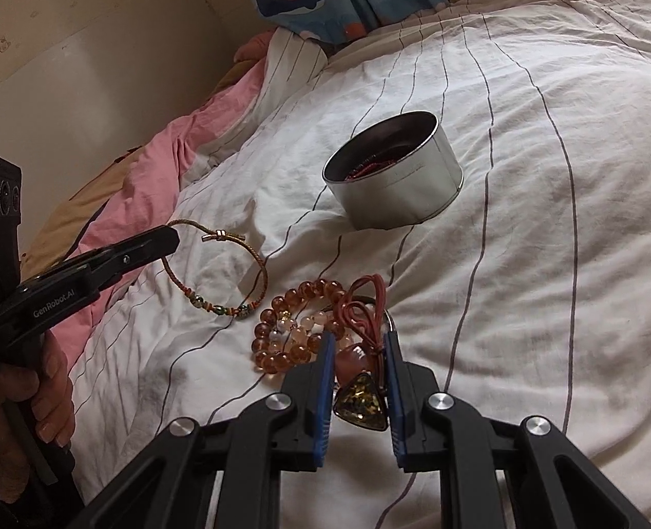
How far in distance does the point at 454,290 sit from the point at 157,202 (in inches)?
18.18

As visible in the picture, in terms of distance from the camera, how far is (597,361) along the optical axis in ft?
0.281

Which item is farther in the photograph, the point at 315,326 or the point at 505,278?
the point at 315,326

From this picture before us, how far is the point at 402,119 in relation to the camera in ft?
0.782

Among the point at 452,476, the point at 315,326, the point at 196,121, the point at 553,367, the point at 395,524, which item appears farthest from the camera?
the point at 196,121

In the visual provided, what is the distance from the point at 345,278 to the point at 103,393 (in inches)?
10.48

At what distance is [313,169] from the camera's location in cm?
32.7

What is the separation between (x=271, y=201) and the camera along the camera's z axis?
0.298 metres

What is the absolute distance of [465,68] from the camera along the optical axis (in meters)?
0.383

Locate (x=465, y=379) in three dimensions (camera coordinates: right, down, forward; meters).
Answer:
(0.060, 0.050, 0.121)

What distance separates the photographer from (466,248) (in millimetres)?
160

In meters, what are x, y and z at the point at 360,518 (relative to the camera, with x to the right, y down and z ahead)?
(0.010, 0.089, 0.085)

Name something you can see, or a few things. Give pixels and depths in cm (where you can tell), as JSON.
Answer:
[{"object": "amber triangular pendant", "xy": [361, 404], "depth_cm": 10.3}, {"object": "red cord", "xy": [366, 299]}]

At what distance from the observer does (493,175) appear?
0.561ft

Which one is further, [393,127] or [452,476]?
[393,127]

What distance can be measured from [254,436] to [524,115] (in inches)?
11.14

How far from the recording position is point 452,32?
0.523m

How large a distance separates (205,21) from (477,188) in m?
1.371
